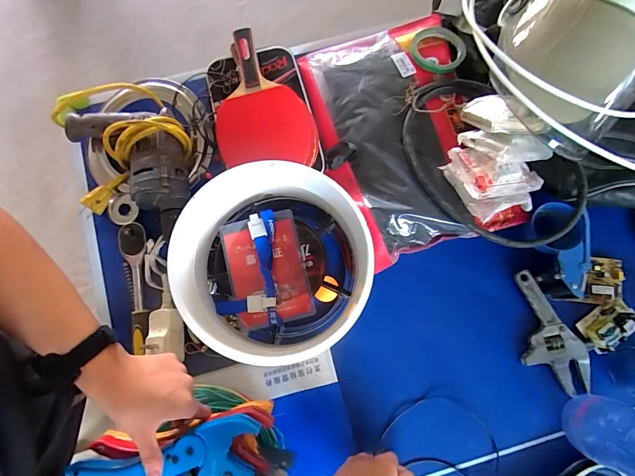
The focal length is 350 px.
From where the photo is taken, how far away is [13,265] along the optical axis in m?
0.351

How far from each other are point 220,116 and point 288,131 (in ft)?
0.393

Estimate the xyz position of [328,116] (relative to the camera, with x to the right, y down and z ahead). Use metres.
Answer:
(0.020, -0.212, 0.614)

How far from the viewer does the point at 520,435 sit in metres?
0.534

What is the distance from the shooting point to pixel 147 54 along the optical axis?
168.4 cm

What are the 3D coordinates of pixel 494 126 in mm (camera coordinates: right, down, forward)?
(261, -163, 516)

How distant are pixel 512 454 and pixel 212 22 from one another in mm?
1873

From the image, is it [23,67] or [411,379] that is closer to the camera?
[411,379]

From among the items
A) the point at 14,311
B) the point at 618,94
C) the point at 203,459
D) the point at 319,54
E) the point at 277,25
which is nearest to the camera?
the point at 14,311

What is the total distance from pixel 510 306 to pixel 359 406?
0.973ft

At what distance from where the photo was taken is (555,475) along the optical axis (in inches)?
19.91

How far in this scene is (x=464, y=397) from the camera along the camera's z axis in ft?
1.782

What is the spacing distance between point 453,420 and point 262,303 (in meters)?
0.359

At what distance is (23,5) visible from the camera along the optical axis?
1648 millimetres

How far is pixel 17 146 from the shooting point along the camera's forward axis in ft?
5.127

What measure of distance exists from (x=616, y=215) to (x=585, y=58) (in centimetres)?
29.2

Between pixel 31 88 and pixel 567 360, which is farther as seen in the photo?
pixel 31 88

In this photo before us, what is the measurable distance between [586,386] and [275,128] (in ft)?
2.100

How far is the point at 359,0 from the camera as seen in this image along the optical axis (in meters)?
1.482

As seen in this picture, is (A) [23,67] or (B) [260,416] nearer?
(B) [260,416]

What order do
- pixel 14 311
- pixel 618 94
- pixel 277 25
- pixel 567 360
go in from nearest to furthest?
pixel 14 311
pixel 618 94
pixel 567 360
pixel 277 25

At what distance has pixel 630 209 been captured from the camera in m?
0.595

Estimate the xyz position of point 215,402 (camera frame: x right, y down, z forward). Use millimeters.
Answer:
(-145, 234, 497)
